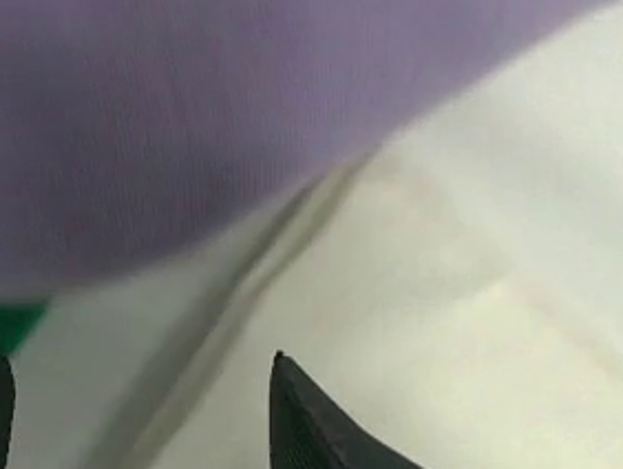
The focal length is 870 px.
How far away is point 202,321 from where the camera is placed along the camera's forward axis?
0.169 meters

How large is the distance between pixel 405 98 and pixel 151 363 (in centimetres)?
7.3

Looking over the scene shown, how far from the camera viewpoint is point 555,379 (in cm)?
20.6

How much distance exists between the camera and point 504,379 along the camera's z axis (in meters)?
0.200

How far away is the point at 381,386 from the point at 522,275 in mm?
40

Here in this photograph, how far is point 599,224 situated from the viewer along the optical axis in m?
0.204

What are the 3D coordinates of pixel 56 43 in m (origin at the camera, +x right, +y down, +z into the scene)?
(-0.030, -0.022, 0.099)

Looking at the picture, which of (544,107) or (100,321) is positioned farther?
(544,107)

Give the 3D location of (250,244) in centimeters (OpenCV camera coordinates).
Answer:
(-1.2, 0.2, 17.1)

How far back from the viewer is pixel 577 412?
0.210 metres

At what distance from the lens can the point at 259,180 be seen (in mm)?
119

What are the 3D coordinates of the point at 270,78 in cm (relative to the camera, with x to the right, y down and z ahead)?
(-0.6, -2.0, 11.4)

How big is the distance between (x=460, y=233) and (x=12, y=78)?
0.114 m

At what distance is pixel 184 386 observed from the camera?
17.0 cm

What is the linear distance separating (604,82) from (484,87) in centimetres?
2.9

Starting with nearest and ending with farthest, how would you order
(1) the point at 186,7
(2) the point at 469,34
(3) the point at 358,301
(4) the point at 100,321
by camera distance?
(1) the point at 186,7, (2) the point at 469,34, (4) the point at 100,321, (3) the point at 358,301

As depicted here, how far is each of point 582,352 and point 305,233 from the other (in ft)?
0.247

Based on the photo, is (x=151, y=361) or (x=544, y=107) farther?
(x=544, y=107)

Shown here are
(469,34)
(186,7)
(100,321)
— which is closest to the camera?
(186,7)

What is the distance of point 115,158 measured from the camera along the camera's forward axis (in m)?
0.107

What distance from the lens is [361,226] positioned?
180mm

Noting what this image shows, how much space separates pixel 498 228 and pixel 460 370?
0.032 meters

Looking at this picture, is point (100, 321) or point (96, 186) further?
point (100, 321)
